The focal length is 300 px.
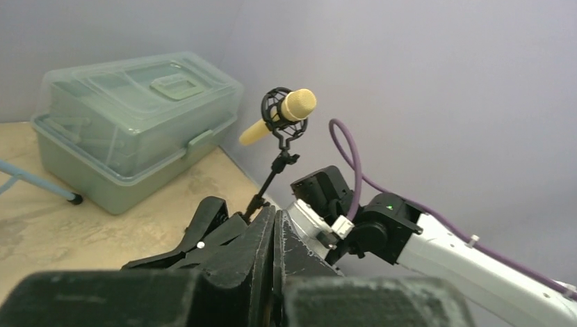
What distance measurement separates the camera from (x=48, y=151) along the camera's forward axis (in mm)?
542

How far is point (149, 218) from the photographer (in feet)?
2.023

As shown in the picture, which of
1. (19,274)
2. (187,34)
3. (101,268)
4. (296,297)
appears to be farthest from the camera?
(187,34)

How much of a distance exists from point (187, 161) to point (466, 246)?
59.8cm

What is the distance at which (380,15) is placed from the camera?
2.068 feet

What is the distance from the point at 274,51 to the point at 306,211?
611 millimetres

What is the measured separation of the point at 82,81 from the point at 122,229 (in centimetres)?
27.5

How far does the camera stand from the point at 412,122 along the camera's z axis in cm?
63.1

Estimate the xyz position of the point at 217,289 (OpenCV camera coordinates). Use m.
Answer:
(-0.010, 0.018, 0.042)

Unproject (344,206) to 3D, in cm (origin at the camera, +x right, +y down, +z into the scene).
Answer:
(7.2, 5.5, 38.6)

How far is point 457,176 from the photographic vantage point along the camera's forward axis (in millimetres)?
598

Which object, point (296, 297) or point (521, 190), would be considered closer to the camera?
point (296, 297)

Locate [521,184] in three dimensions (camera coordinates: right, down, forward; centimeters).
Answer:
(42.5, 3.7, 53.9)

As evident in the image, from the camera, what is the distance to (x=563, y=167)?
0.501 m

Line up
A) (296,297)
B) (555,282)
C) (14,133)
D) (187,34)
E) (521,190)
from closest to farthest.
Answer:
(296,297) → (555,282) → (521,190) → (14,133) → (187,34)

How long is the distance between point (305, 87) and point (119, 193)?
486 millimetres

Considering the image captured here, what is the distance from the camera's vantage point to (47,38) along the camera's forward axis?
58.6 cm

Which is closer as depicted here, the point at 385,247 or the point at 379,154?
the point at 385,247

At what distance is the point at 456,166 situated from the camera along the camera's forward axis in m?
0.597

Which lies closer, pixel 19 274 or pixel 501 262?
pixel 501 262

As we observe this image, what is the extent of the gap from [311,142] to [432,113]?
0.989 ft

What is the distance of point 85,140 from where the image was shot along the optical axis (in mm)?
507

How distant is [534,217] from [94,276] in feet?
2.274
